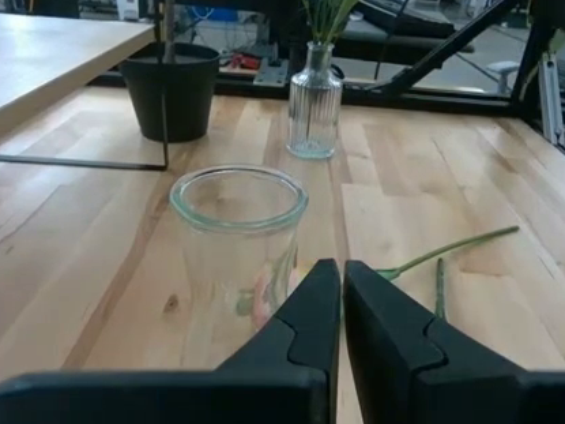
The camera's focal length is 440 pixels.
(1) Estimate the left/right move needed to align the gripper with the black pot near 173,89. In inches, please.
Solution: 6.1 left
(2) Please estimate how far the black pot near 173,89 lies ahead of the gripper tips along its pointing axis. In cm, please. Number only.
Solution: 40.8
